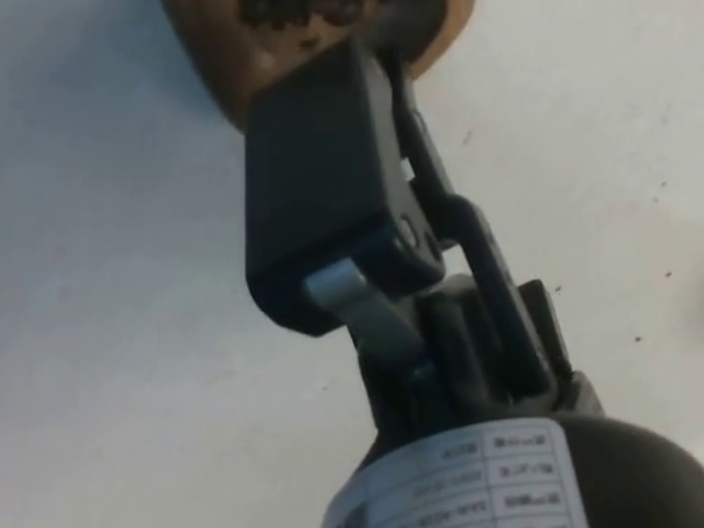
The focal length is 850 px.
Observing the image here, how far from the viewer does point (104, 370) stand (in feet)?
1.095

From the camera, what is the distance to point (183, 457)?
0.390m

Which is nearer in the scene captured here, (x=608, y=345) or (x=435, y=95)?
(x=435, y=95)

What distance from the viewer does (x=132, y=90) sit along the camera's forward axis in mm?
250

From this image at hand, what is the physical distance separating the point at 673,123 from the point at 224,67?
170mm

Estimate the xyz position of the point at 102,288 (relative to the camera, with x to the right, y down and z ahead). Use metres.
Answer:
(-0.089, 0.009, 0.302)

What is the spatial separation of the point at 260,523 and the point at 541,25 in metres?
0.301

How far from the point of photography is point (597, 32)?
0.896ft

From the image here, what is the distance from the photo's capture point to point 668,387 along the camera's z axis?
44.1 centimetres

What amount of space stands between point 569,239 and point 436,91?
10.0 cm

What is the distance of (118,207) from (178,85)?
5.0 cm

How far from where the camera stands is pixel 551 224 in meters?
0.332

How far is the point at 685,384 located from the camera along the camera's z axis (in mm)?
444

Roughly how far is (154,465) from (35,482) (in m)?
0.052

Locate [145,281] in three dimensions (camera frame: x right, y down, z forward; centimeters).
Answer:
(-7.4, 0.6, 30.5)

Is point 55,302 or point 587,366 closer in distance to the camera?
point 55,302

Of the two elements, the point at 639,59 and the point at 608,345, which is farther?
the point at 608,345

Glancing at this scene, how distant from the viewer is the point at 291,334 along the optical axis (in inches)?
13.52

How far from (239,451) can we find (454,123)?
19.5cm

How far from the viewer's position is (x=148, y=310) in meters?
0.315

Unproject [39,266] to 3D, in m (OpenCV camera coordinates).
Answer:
(-0.106, 0.001, 0.288)
